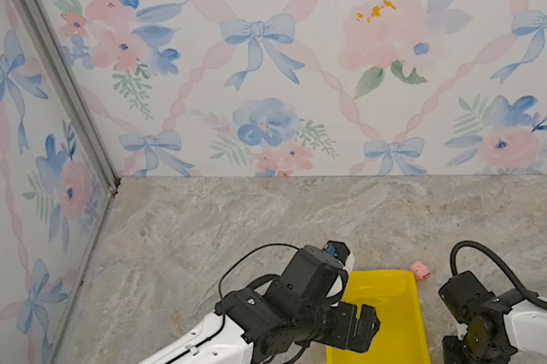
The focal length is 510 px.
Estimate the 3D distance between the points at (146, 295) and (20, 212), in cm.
27.4
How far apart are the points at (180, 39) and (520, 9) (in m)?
0.64
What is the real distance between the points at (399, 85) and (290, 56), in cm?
23.3
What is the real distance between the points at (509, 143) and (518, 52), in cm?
23.6
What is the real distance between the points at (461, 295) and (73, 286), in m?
0.82
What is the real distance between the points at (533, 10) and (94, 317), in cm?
102.4
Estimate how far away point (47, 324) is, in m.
1.00
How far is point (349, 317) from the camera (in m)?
0.71
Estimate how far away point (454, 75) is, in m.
1.05
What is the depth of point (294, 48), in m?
1.00
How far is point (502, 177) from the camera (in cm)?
123.8
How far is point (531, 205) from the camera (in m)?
1.18
